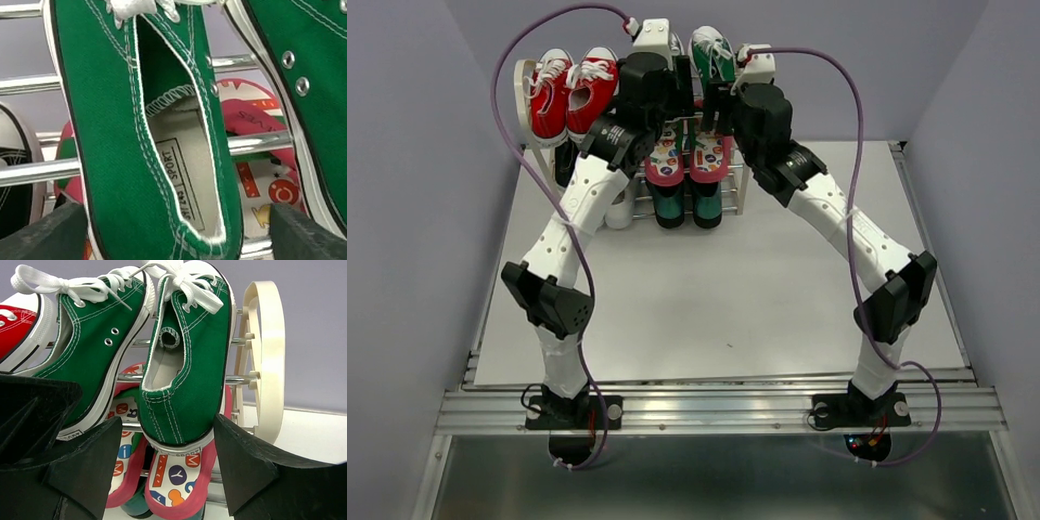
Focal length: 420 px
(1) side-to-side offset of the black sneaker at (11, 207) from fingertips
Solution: Left by 0.137 meters
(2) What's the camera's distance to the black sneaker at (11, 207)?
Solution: 0.326 meters
